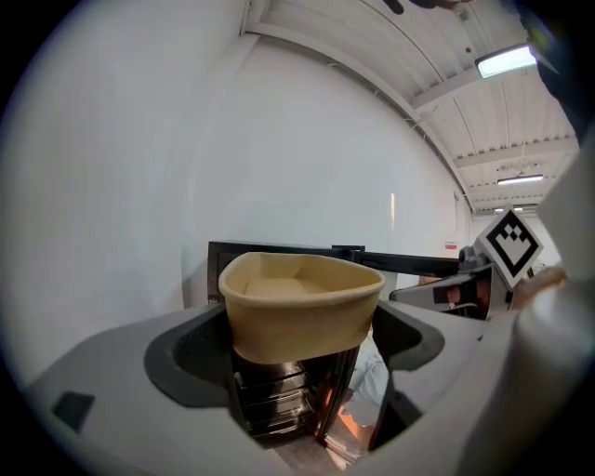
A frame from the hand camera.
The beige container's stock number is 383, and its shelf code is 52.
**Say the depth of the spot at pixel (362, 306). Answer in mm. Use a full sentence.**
The image puts the spot at pixel (362, 306) at a depth of 78 mm.

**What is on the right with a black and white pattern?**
It is a square, white-bordered marker with a pixel-like pattern.

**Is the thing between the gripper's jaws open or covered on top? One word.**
Open.

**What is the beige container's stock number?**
The beige container's stock number is 383.

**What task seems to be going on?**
A gripper is holding a beige container, seemingly to move it somewhere.

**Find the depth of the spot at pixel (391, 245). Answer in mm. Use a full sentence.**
Seen from the camera, the spot at pixel (391, 245) lies at a depth of 1018 mm.

